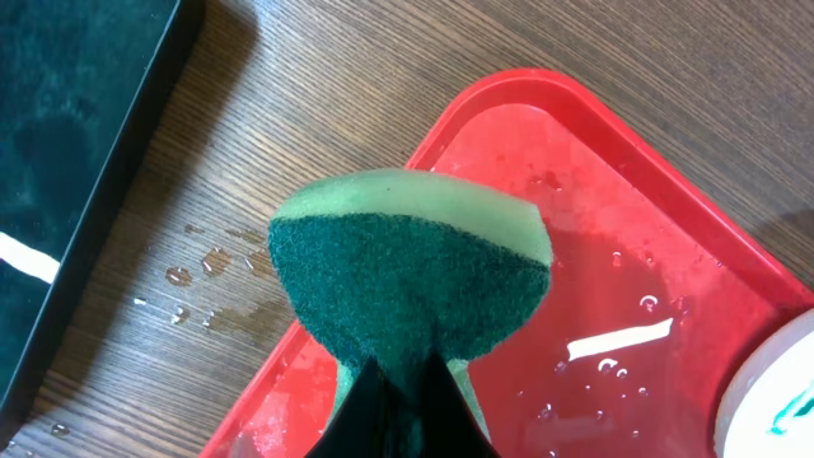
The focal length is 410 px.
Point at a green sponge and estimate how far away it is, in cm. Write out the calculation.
Position in the image: (411, 252)
Opposite edges: (283, 286), (546, 289)
Size in pixels = sqrt((546 - 283)**2 + (289 - 286)**2) = 263 px
True size ~ 5.9 cm
Depth = focal length * true size / size in pixels = 410 * 5.9 / 263 = 9.2 cm
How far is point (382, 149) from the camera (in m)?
0.201
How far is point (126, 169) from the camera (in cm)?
17.1
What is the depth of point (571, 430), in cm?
24.8
